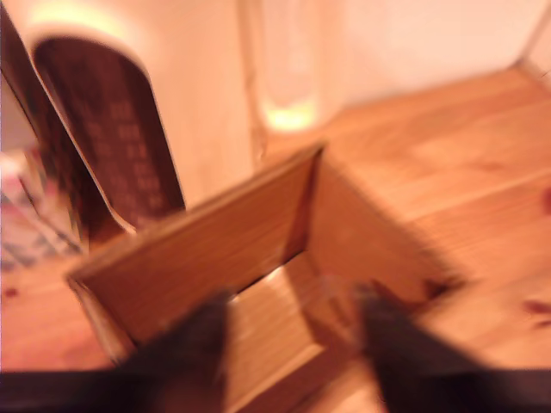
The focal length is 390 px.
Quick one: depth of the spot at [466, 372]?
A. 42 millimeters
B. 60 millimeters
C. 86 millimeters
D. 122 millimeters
B

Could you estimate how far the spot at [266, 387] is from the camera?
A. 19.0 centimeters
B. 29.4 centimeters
B

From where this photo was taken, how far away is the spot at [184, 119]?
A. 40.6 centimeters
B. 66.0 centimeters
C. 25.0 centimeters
C

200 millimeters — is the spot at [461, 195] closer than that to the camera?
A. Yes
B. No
B

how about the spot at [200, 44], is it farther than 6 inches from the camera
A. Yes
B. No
A

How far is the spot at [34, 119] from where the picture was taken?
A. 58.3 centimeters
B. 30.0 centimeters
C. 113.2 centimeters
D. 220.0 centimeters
B

